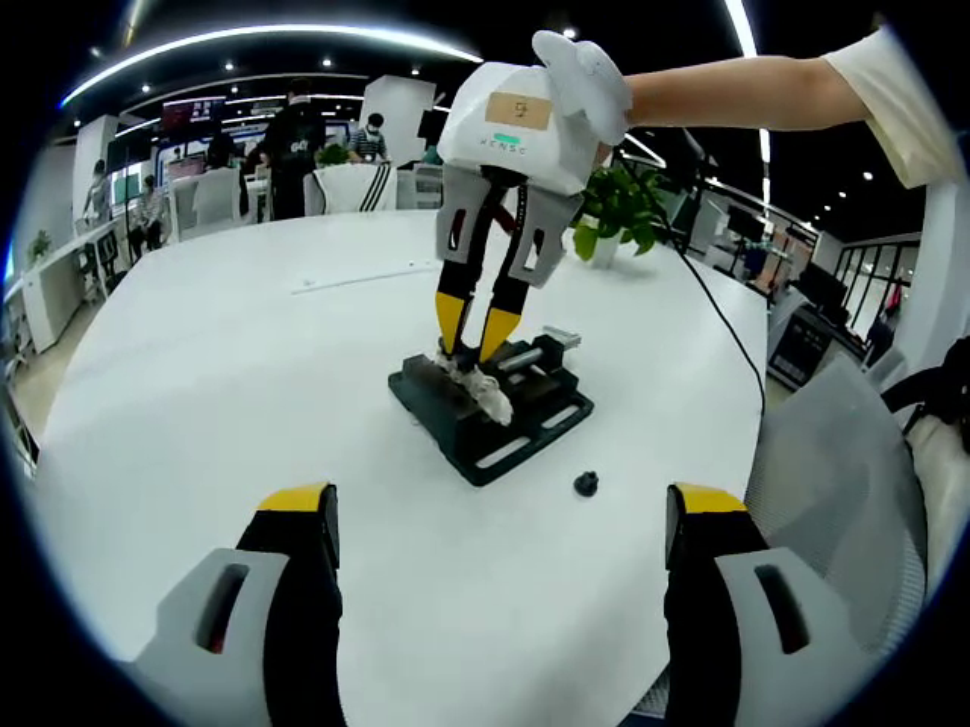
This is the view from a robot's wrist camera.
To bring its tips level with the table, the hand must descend 8.4 cm.
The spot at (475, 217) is 16.2 cm above the table.
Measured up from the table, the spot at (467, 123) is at 21.2 cm.
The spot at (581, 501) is 0.0 cm above the table.
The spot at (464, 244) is 14.4 cm above the table.
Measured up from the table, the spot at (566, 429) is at 0.0 cm.
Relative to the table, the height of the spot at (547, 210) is 17.6 cm.
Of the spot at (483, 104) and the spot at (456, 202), the spot at (456, 202) is lower.
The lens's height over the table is 19.3 cm.
